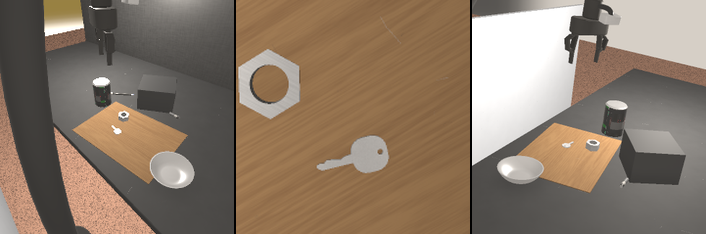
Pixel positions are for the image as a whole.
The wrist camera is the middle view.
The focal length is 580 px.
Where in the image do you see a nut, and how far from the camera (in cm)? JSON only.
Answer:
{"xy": [249, 88], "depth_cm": 36.4}

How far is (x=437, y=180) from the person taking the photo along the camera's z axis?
1.313 ft

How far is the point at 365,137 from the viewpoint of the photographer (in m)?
0.390

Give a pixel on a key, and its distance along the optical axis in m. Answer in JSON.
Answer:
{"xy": [361, 156], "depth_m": 0.391}

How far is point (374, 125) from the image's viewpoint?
39.3cm

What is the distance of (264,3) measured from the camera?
381 millimetres

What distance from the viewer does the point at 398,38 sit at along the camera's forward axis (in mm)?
390

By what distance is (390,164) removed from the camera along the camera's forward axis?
397 millimetres
